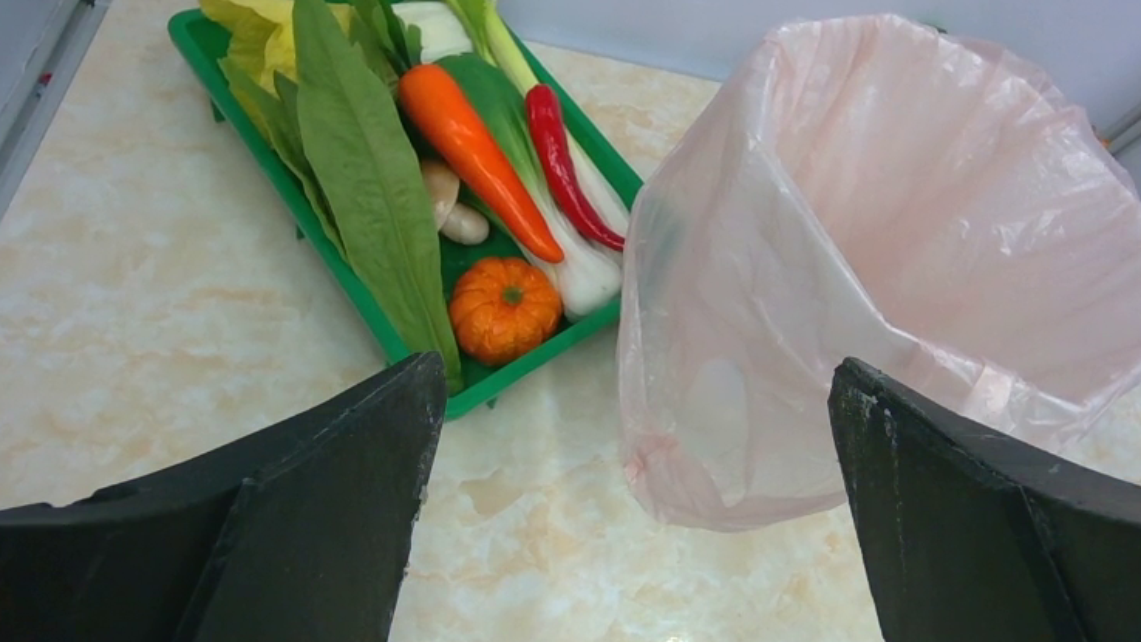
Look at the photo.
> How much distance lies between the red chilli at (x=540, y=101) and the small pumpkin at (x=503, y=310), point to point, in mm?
It comes to 169 mm.
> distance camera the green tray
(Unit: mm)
493 mm, roughly.
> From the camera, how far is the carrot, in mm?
Close to 469 mm.
